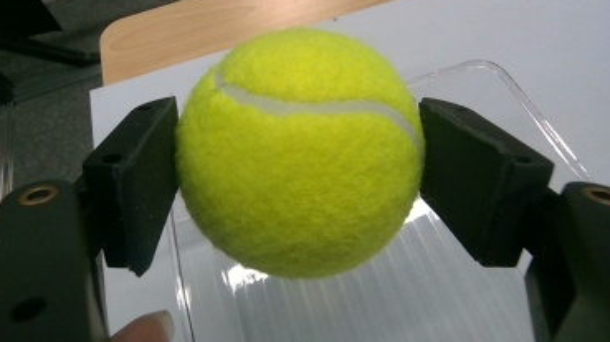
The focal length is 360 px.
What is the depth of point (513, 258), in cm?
7.8
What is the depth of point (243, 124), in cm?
6.6
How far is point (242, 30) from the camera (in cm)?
32.7
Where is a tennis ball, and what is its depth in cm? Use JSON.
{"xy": [300, 133], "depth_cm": 6.3}
